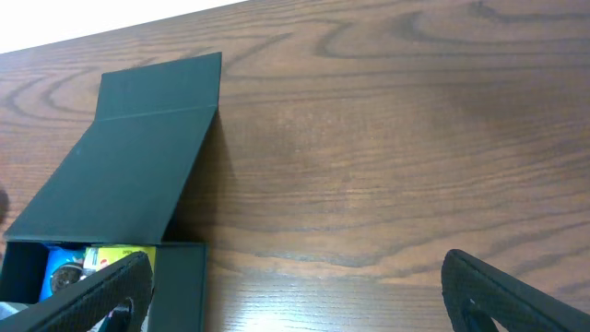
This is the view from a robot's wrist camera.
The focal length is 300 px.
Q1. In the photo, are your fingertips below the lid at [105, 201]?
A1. Yes.

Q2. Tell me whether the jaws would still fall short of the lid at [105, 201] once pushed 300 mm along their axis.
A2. No.

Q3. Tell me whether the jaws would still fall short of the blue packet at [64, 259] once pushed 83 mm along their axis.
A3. Yes.

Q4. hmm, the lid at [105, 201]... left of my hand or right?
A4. Left.

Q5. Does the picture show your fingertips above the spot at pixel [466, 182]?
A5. No.

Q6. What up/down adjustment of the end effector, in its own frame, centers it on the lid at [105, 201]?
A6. 95 mm down.

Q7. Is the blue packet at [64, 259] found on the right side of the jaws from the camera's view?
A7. No.

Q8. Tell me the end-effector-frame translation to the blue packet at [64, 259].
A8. 260 mm to the left, 168 mm down and 188 mm forward.

